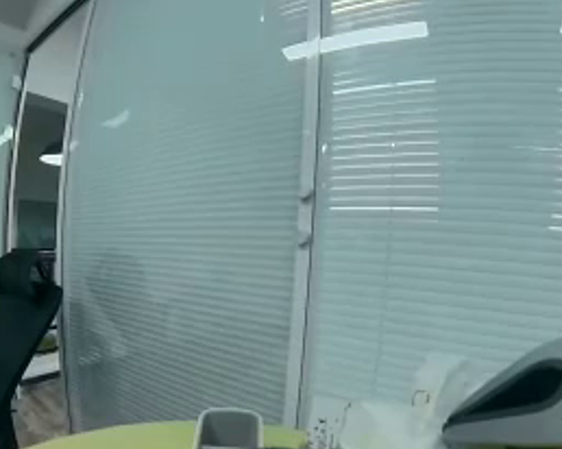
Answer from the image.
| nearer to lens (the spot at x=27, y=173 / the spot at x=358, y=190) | spot at x=358, y=190 |
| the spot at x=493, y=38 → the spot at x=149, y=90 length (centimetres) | 92.2 |
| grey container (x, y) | x=227, y=434 |
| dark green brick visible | No |
